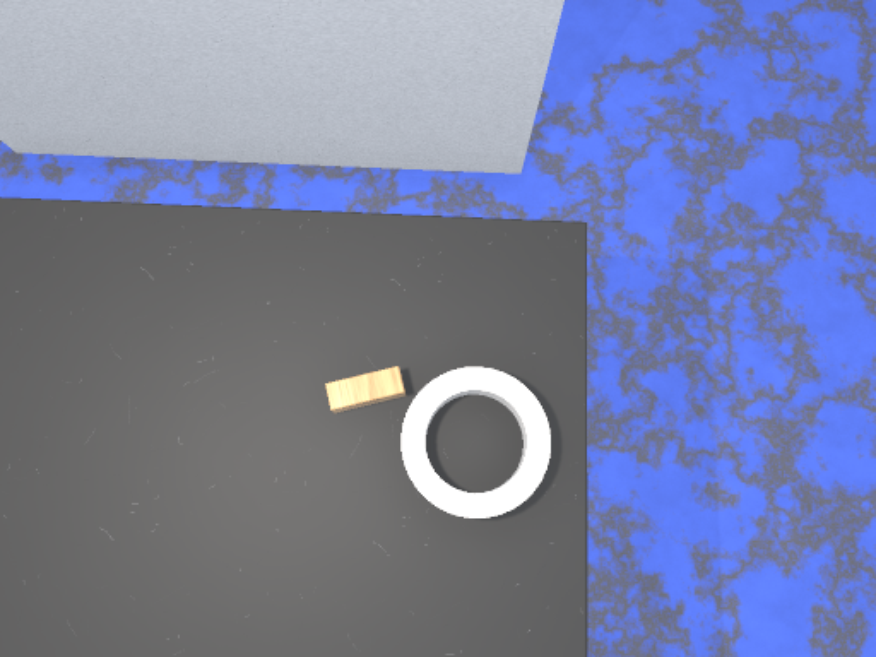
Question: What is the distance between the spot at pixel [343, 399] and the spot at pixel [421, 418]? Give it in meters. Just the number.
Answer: 0.062

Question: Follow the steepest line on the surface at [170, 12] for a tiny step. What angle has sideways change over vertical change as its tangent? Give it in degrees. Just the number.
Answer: 0

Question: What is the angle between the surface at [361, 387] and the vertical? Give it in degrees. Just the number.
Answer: 90

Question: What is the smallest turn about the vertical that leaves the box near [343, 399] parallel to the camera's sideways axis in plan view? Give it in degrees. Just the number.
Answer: 14

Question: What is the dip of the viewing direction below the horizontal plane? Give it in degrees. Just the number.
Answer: 77

